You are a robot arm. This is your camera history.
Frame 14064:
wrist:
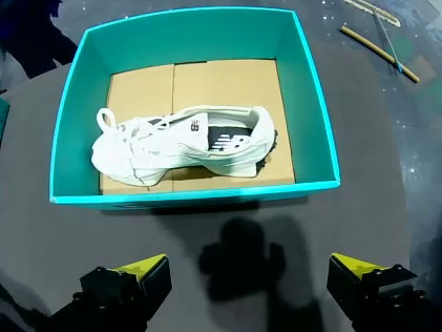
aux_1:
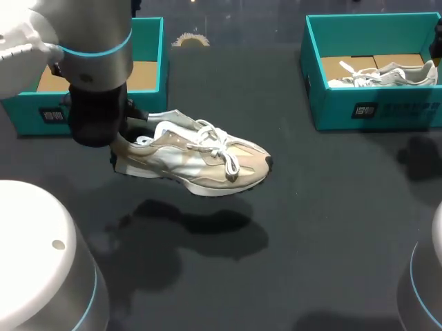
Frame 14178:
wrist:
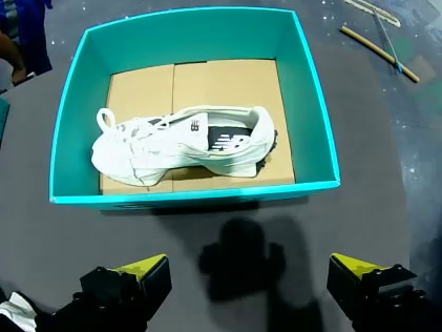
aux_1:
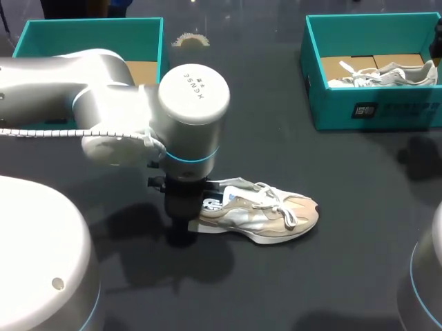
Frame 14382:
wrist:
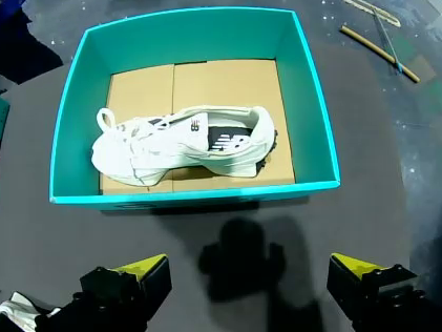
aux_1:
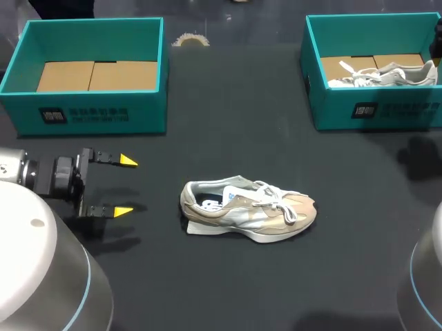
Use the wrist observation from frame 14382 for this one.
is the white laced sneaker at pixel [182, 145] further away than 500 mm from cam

No

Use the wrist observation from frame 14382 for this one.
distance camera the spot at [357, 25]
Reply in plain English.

The spot at [357, 25] appears at a camera distance of 974 mm.

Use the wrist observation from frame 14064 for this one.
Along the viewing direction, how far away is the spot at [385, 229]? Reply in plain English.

The depth of the spot at [385, 229] is 354 mm.

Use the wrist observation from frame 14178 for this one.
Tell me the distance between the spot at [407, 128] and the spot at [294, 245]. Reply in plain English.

From the spot at [407, 128] to the spot at [294, 245] it is 1692 mm.

